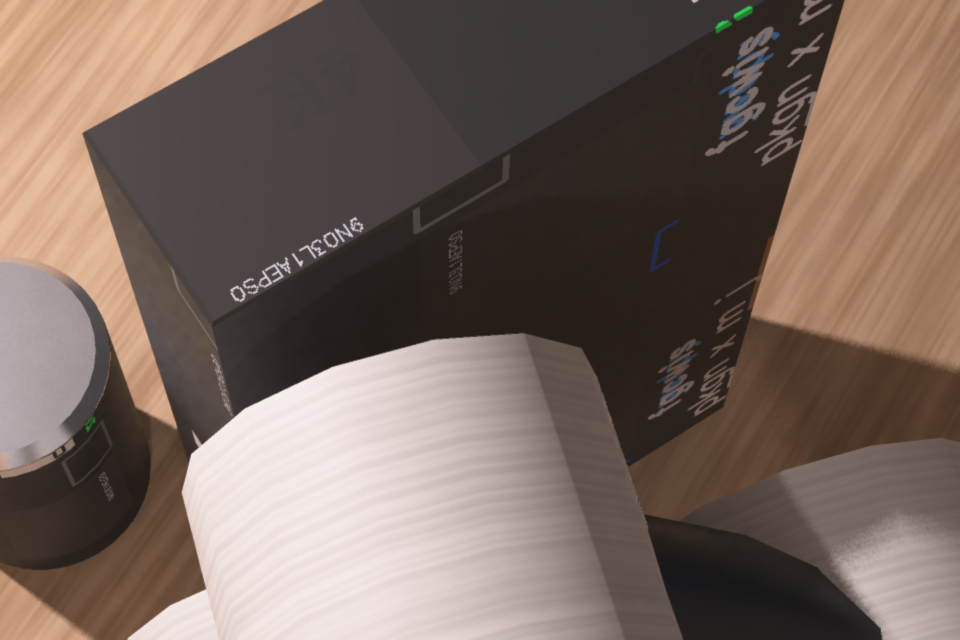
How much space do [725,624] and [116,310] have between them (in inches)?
14.52

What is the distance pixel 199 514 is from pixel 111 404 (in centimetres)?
19.9

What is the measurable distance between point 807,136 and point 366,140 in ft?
1.239

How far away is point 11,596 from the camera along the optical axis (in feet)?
2.549

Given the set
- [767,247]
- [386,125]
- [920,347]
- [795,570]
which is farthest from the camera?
[920,347]

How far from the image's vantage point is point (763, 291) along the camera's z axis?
32.58 inches

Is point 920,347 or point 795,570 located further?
point 920,347

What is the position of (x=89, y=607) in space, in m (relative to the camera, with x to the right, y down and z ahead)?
(-0.137, 0.101, 0.776)

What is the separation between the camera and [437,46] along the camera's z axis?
20.50 inches

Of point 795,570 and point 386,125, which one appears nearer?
point 386,125

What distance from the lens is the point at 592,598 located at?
1.573 feet

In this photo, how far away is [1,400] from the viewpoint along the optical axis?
2.260ft

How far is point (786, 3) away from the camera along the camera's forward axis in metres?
0.534

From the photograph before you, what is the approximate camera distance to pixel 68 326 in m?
0.699

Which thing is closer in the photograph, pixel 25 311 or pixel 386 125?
pixel 386 125

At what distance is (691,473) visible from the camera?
79.8cm

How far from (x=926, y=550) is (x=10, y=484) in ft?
0.970

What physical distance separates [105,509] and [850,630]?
30.5 centimetres

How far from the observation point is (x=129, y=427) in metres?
0.741

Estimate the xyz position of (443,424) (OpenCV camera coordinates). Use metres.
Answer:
(-0.008, 0.023, 0.487)

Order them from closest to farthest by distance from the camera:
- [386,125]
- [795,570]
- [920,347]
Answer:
[386,125] < [795,570] < [920,347]

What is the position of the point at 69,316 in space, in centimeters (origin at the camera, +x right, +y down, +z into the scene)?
(-13.0, -0.1, 70.1)

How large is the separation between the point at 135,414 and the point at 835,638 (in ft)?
1.002
